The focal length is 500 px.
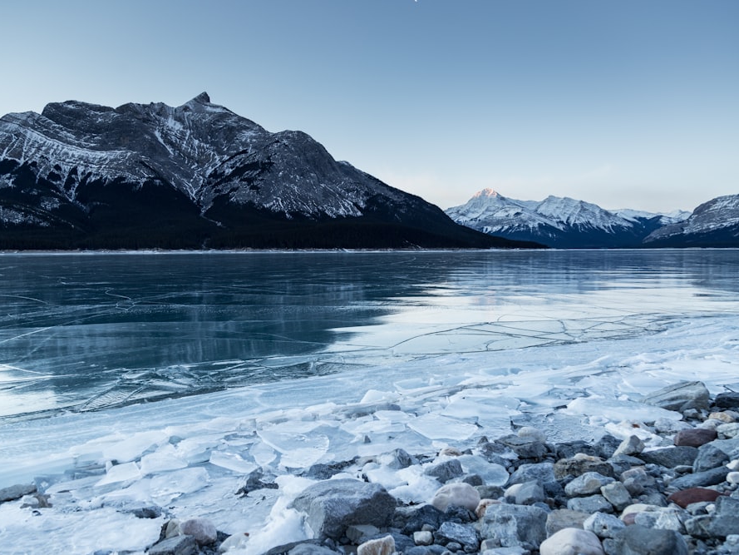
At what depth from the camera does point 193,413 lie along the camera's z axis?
7309mm

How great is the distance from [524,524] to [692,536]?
1.11 meters

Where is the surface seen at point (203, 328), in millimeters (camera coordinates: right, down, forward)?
(-5067, 1550, 15224)

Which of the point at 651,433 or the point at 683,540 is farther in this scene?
the point at 651,433

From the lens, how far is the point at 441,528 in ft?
12.7

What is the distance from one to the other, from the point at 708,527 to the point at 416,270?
47.0 metres

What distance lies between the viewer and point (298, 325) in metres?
15.9

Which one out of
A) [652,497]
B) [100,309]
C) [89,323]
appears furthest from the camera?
[100,309]

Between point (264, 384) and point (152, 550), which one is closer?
point (152, 550)

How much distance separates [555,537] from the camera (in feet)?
11.5

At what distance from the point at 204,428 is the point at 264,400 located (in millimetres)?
1475

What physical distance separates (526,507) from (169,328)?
13382 mm

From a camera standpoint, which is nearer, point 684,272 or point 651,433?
point 651,433

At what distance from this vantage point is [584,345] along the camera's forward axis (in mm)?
12474

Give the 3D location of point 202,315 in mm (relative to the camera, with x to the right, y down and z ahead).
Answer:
(-5935, 1364, 17744)

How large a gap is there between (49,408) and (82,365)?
293 cm

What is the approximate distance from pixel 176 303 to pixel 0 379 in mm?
12039

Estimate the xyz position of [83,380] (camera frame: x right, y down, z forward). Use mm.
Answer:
(-5377, 1941, 9348)

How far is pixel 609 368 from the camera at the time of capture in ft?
32.6

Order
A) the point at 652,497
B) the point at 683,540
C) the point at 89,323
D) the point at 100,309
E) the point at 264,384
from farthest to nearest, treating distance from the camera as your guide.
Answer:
the point at 100,309 > the point at 89,323 > the point at 264,384 > the point at 652,497 > the point at 683,540

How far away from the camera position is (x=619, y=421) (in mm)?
6796

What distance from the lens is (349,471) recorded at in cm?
522

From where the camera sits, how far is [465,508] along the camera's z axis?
13.8 feet
